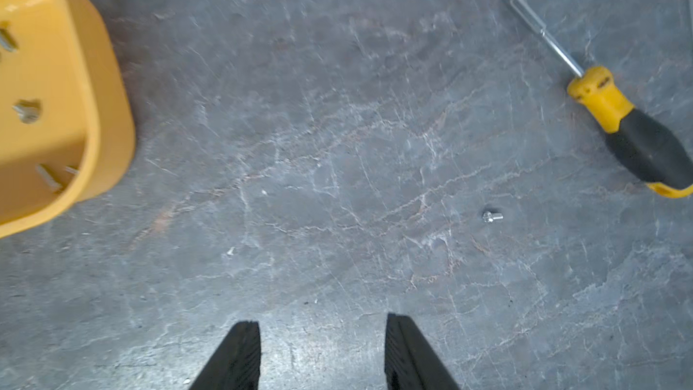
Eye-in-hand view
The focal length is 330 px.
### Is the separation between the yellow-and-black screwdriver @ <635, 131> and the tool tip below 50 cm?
Yep

